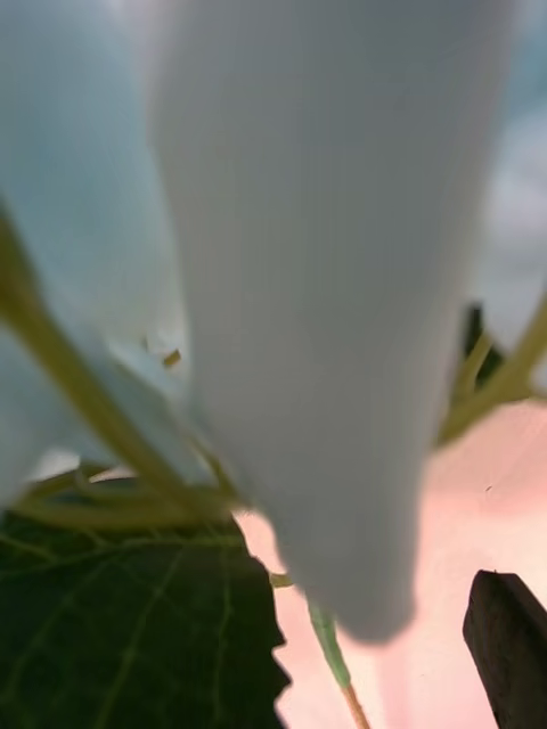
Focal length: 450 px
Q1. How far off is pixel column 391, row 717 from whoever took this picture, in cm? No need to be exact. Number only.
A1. 15

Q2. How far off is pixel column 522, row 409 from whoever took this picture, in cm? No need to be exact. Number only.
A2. 13

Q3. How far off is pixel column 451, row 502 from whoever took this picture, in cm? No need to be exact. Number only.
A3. 13

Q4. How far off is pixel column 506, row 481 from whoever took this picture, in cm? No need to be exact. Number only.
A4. 13

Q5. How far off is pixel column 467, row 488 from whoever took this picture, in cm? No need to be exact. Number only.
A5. 13

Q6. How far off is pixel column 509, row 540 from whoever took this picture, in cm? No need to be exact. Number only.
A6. 13

